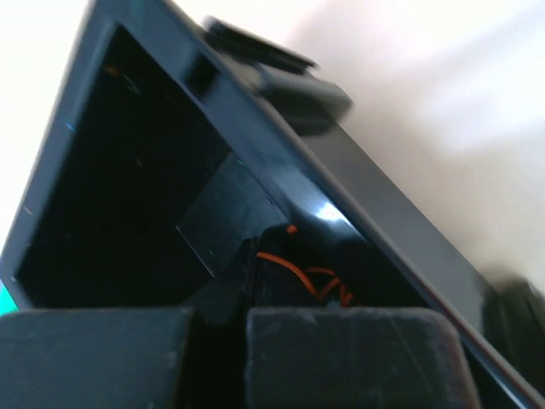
Measured from the camera, the closer of the spot at pixel [70, 144] and the spot at pixel [530, 47] is the spot at pixel [530, 47].
Measured from the camera, the closer of the spot at pixel [398, 365] and the spot at pixel [503, 204] is the spot at pixel [398, 365].
Measured from the camera, the closer of the spot at pixel [23, 123] and the spot at pixel [404, 156] is the spot at pixel [404, 156].
A string stretched from the spot at pixel [23, 123] to the spot at pixel [398, 365] would measure 306 millimetres.
Measured from the camera, the spot at pixel [508, 29] is 94 millimetres away.
